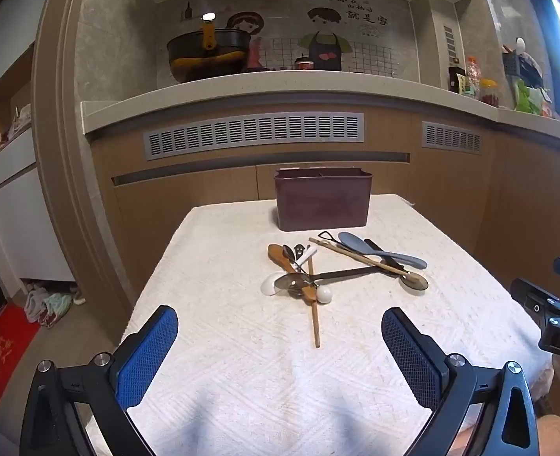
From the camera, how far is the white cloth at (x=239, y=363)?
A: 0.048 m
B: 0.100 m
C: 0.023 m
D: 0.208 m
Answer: D
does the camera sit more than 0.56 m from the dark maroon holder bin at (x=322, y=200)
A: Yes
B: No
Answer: B
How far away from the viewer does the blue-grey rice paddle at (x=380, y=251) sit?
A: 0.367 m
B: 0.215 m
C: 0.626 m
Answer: A
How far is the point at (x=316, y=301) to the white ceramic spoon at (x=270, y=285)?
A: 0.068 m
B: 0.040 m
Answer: A
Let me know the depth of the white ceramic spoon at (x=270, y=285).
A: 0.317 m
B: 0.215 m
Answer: A
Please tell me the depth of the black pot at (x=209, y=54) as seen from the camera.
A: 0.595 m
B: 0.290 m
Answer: A
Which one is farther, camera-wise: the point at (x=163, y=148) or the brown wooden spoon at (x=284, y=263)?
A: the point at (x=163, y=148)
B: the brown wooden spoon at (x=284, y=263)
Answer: A
